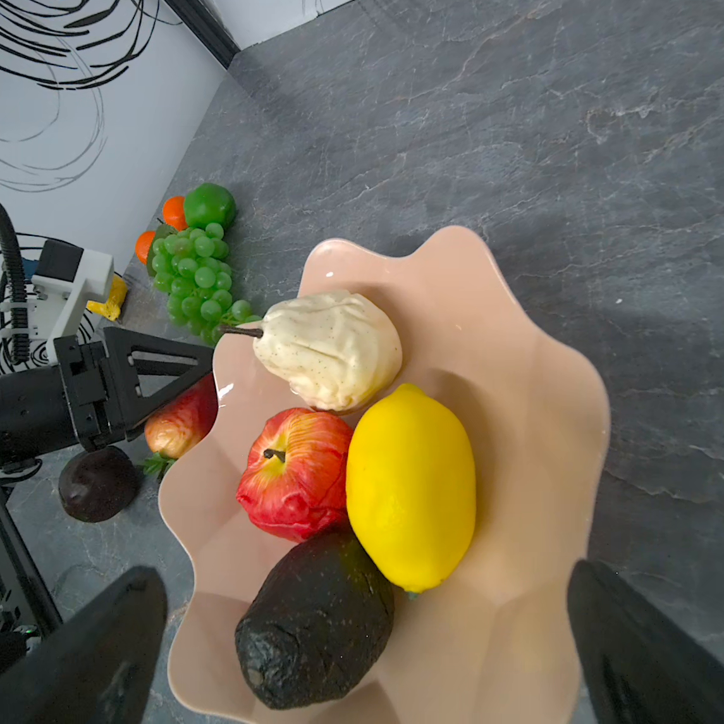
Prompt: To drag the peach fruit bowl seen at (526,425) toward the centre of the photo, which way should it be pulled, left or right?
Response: left

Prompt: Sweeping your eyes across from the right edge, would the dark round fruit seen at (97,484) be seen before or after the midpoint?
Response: after

